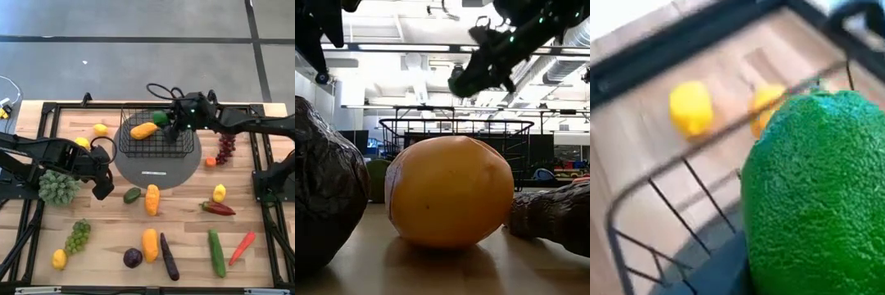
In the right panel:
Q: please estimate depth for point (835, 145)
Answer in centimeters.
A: It's roughly 8.1 centimeters from the lens.
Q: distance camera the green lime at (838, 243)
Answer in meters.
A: Maybe 0.076 meters.
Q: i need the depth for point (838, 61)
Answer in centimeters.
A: Depth: 47.6 centimeters.
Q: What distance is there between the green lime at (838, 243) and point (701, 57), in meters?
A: Close to 0.517 meters.
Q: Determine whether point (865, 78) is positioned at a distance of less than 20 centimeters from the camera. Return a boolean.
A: false
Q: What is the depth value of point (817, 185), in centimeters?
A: 7.9 centimeters, roughly.
